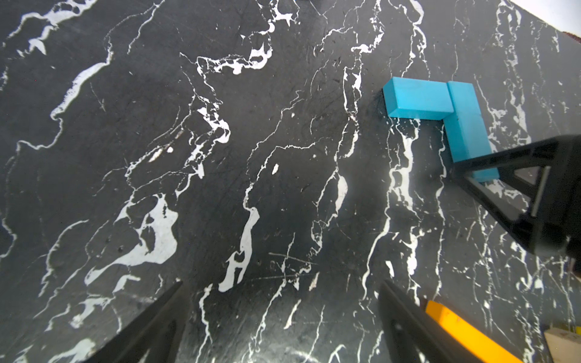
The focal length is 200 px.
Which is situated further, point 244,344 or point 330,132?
point 330,132

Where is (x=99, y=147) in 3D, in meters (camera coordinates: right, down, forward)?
(-0.121, -0.017, 0.133)

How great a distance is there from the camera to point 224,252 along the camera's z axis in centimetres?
13.3

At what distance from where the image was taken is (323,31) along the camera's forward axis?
19.6 cm

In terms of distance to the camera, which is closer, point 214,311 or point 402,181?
point 214,311

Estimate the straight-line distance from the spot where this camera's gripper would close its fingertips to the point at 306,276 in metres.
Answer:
0.049

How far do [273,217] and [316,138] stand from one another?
70mm

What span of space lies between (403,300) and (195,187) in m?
0.128

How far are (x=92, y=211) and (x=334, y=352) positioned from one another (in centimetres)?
17.2

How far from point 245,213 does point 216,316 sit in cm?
6.0

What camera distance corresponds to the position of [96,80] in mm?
143

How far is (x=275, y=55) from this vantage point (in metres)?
0.179

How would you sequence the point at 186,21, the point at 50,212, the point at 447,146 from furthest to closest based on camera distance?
the point at 447,146
the point at 186,21
the point at 50,212

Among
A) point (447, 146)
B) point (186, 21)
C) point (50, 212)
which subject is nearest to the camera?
point (50, 212)

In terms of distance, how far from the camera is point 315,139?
0.546 feet

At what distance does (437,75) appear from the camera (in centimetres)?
21.5

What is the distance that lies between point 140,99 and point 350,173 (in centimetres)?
16.5

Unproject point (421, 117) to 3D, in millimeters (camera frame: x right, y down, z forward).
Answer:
(128, -51, 191)

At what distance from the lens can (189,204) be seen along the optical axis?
136 mm

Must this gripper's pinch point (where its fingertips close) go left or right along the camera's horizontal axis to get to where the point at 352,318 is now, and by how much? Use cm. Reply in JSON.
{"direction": "right", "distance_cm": 4.7}

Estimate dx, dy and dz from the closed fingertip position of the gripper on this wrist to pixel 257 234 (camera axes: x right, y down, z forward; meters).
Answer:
(-0.018, -0.013, 0.045)

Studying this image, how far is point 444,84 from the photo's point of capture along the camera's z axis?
0.191 meters

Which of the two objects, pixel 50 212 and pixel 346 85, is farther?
pixel 346 85

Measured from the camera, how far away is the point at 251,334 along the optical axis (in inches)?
4.91

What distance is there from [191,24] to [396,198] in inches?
8.54

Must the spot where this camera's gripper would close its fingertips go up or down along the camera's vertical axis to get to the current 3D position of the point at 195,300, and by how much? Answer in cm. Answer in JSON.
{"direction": "down", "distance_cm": 2.0}

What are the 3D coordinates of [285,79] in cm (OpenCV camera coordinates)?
(0.1, -7.8, 17.5)
